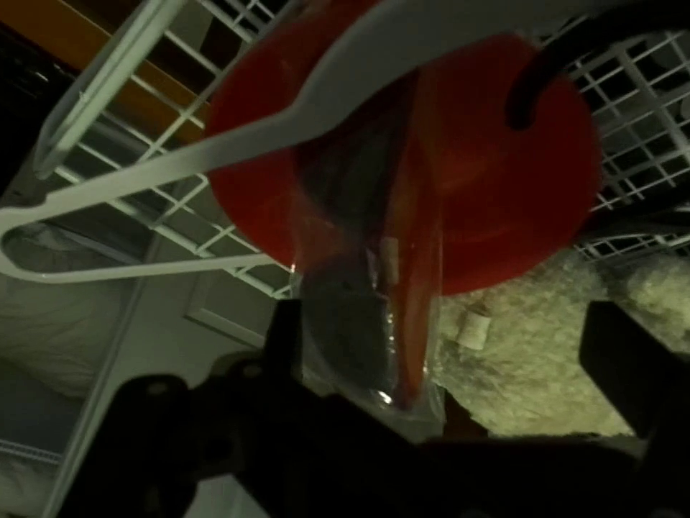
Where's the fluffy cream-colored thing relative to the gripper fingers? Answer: Between them, partly hidden behind
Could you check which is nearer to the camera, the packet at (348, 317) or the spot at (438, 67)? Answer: the spot at (438, 67)
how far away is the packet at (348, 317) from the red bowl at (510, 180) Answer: about 65mm
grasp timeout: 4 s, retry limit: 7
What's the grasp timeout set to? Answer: The grasp timeout is 4 s.
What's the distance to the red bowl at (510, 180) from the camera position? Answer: about 160mm
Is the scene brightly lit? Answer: No, it's dim.
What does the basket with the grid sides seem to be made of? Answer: It looks like white coated wire or plastic.
